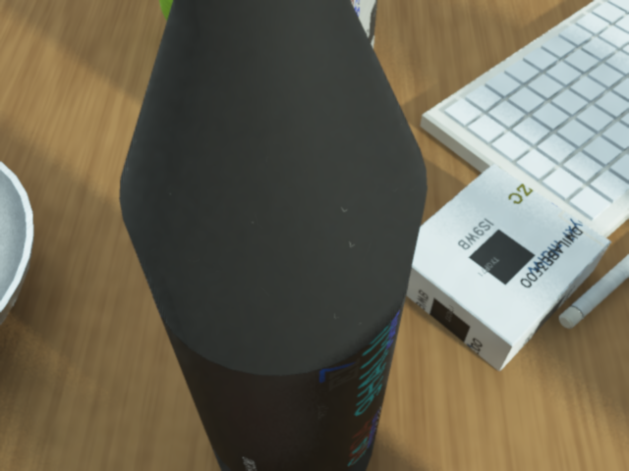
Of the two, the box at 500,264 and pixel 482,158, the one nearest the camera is the box at 500,264.
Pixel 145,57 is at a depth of 475 millimeters.
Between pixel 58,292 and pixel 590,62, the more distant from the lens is pixel 590,62.
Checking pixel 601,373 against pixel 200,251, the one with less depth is pixel 200,251.
